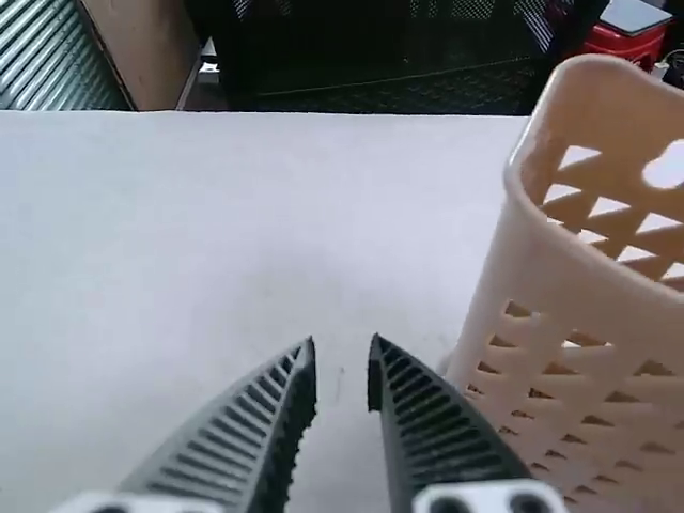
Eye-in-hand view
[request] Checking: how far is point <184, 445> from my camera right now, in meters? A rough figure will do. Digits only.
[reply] 0.09
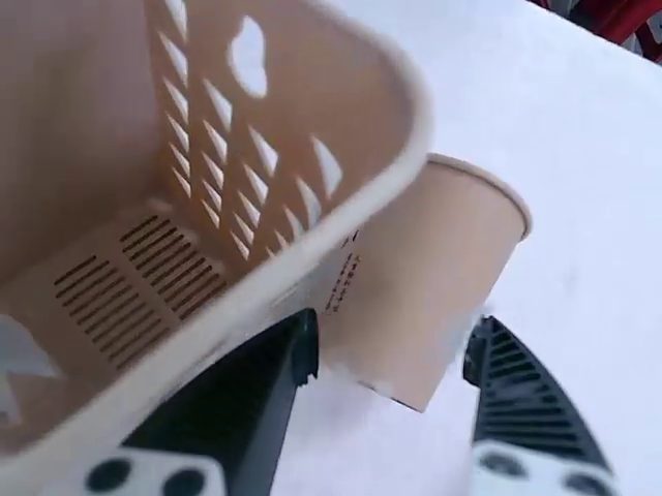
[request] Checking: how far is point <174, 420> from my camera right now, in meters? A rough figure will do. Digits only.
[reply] 0.09
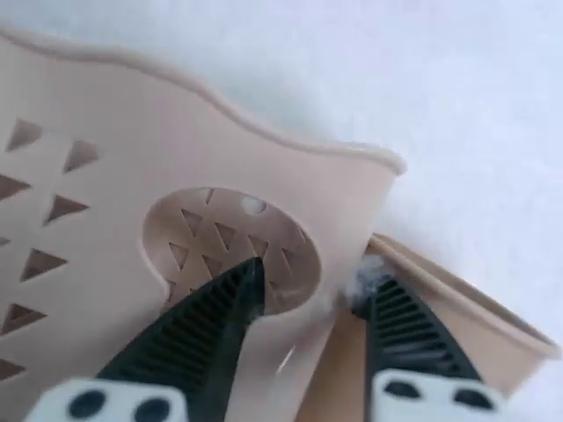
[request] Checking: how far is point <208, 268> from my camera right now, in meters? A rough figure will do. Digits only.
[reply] 0.14
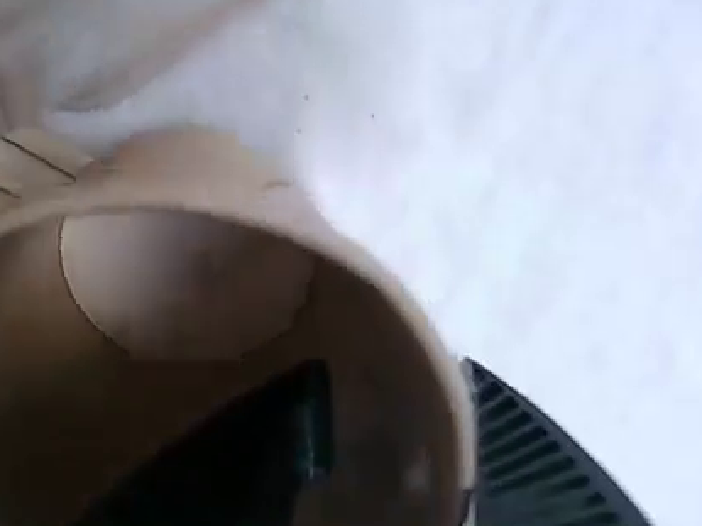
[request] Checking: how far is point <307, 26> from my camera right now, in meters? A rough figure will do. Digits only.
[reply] 0.15
